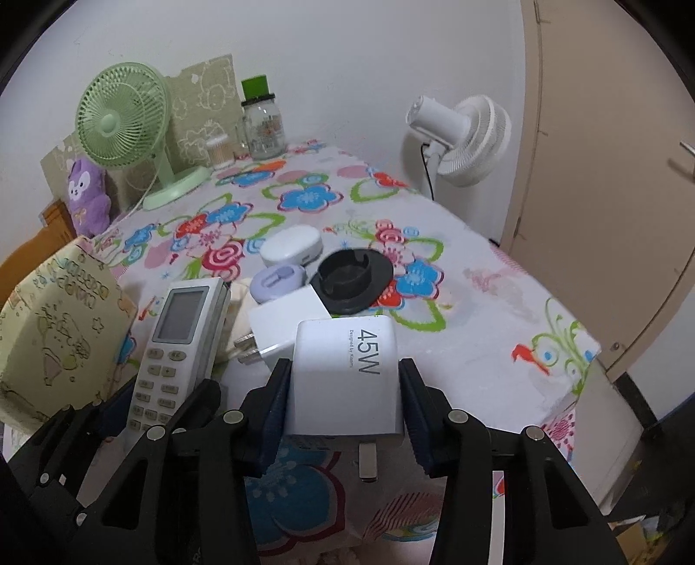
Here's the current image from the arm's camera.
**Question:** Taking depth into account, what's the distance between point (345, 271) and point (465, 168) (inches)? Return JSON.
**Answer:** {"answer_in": 22.0}

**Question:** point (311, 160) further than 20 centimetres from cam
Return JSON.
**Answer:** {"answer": true}

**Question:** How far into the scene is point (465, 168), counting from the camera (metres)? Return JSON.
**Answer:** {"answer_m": 0.566}

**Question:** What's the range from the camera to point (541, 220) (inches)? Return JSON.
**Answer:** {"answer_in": 35.8}

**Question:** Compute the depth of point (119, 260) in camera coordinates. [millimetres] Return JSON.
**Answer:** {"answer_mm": 295}

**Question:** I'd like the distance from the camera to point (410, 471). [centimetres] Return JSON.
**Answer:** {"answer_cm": 10.8}

